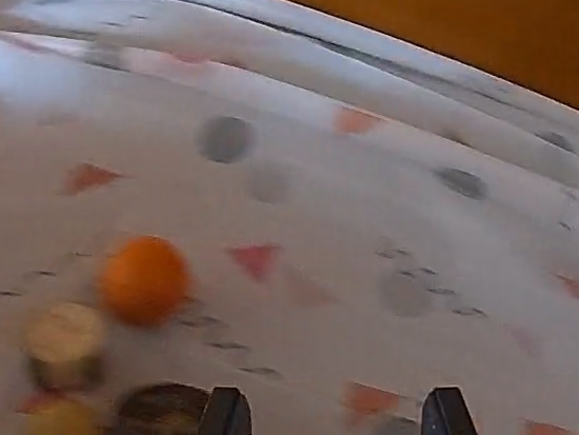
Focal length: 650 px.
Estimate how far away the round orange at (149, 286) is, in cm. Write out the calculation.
Actual size ≈ 3.6 cm
Edge pixels: (114, 251), (174, 311)
Size in the image = √((174 − 114)² + (311 − 251)²) = 85 px
Depth = focal length × actual size / size in the image = 650 × 3.6 / 85 = 27.5 cm
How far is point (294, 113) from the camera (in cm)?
37.1
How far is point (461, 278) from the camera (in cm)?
34.2
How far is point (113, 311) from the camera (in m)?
0.279
